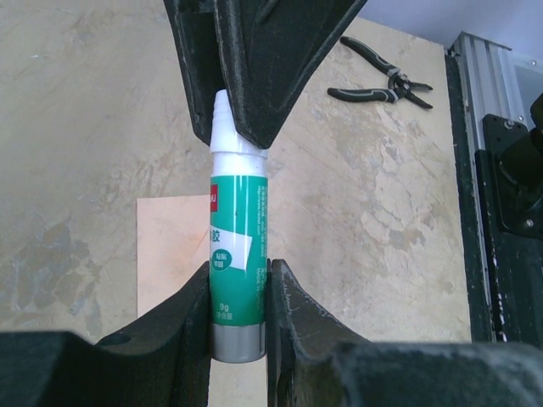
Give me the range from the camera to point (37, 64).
431 mm.
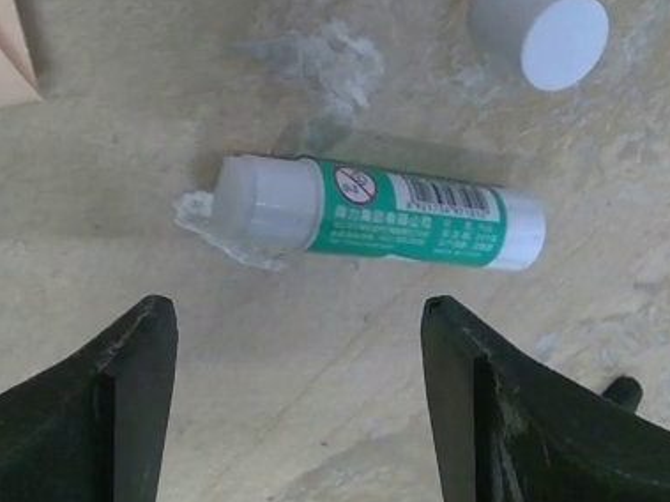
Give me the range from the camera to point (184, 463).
212 mm.
